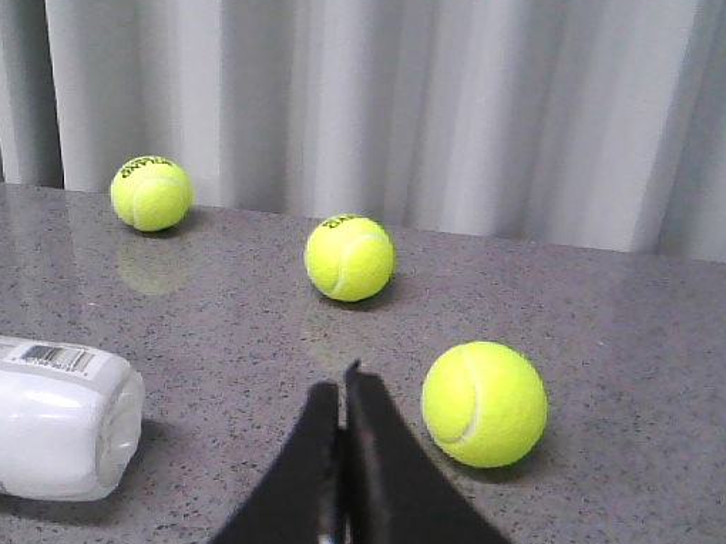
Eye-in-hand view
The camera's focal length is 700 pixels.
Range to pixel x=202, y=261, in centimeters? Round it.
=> 57 cm.
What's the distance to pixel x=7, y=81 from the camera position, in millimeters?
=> 639 mm.
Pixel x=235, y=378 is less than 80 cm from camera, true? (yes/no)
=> Yes.
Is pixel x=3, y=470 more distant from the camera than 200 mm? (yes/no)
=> Yes.
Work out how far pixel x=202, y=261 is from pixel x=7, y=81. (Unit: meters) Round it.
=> 0.27 m.
